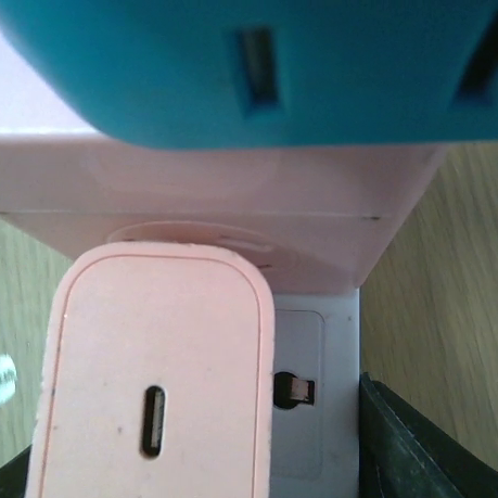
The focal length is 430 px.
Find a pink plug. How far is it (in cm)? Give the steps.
Location: (156, 391)
Opposite edges: (44, 379), (271, 387)
Size in pixels = √((271 − 44)² + (387 − 379)²) = 227 px
Actual size ≈ 2.8 cm
Distance from the camera = focal length × actual size / size in pixels = 430 × 2.8 / 227 = 5.3 cm
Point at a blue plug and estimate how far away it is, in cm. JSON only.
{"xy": [281, 65], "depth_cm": 3.2}
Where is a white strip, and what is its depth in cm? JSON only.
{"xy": [319, 423], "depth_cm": 8.5}
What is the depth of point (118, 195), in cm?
5.2
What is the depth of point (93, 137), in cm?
4.1
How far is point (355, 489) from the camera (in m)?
0.085
